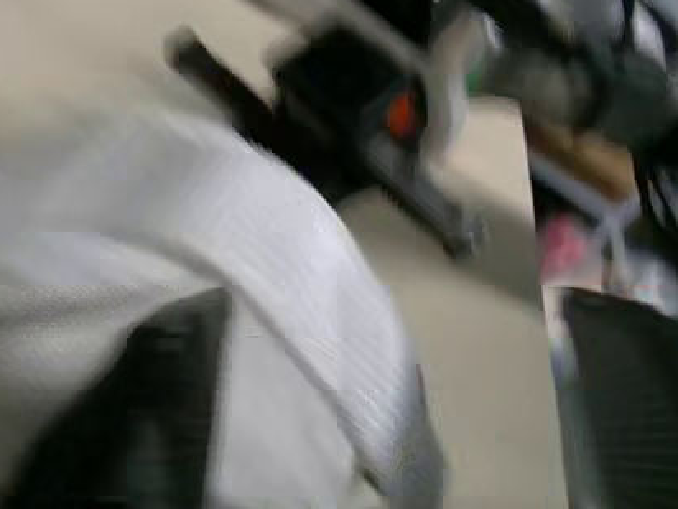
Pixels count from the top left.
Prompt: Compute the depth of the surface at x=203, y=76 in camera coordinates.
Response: approximately 24.8 cm

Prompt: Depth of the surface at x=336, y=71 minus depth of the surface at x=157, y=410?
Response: approximately 12.6 cm

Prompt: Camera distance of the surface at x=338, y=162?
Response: approximately 20.6 cm

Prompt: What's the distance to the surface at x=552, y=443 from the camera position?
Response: approximately 24.4 cm

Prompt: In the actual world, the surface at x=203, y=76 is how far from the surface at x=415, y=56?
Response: approximately 9.4 cm

